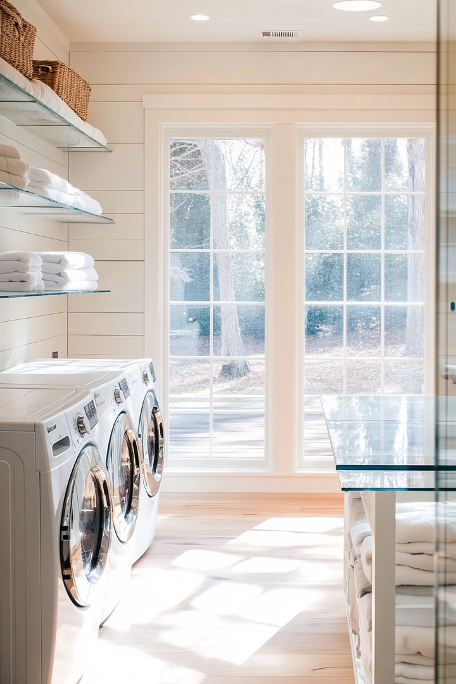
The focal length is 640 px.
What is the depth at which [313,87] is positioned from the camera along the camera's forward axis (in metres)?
3.81

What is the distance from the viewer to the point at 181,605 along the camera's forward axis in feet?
8.50

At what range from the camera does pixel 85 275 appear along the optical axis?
10.5 feet

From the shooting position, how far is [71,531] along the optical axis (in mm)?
1759

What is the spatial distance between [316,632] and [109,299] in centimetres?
227

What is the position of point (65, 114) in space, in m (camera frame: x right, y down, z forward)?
(-0.76, -1.06, 2.99)

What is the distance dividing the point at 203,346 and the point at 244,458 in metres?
0.74

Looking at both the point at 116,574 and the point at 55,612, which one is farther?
the point at 116,574

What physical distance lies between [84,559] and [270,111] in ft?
9.28

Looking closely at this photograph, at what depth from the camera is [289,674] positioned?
7.00 ft

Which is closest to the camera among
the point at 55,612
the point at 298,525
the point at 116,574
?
the point at 55,612

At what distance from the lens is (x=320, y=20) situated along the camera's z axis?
11.2 ft

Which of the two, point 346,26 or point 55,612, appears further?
point 346,26

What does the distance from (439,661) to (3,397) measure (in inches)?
66.5

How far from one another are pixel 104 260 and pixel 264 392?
4.13 ft

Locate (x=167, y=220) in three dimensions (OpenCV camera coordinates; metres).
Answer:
(-0.37, -0.74, 3.92)

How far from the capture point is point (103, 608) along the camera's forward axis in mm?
2377

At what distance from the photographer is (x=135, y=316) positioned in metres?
3.90

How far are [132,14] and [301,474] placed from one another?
274 centimetres

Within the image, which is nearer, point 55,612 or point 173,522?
point 55,612

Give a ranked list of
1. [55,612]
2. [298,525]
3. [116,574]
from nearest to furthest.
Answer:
1. [55,612]
2. [116,574]
3. [298,525]

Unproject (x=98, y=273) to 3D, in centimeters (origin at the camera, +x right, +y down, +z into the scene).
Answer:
(-78, -41, 390)

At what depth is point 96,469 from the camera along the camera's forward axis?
2.06 metres
